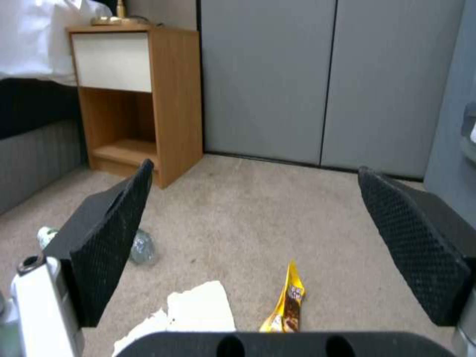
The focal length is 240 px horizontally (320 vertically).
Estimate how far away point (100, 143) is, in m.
1.076
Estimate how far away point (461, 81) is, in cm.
76.5
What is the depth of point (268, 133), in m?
1.131
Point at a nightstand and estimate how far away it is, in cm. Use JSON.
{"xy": [138, 71], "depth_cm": 82.6}
